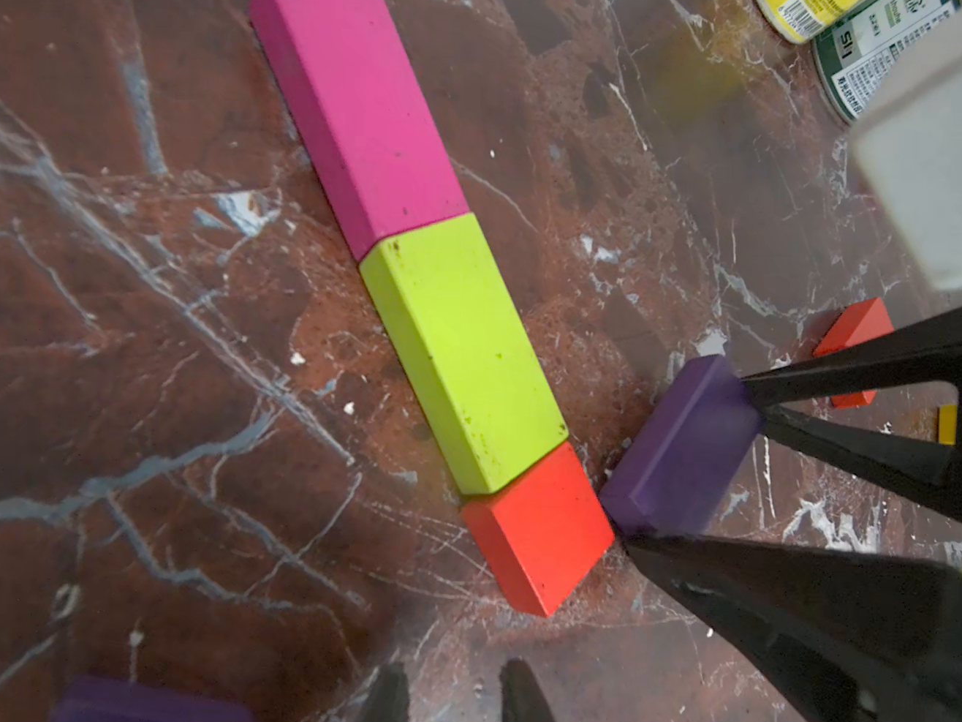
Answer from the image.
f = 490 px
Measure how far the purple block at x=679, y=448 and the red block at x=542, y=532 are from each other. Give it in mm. 56 mm
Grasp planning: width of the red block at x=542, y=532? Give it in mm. 33 mm
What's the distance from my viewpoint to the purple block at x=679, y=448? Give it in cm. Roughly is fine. 15 cm
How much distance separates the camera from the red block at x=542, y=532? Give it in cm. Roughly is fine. 12 cm
